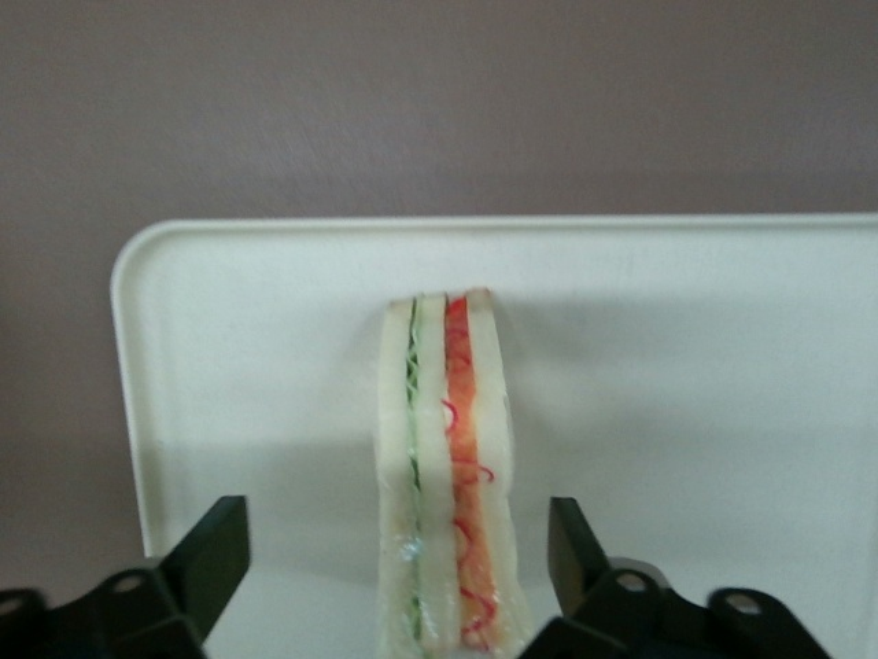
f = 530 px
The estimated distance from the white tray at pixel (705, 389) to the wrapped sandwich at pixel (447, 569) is 5.9in.
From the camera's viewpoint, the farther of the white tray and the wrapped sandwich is the white tray.
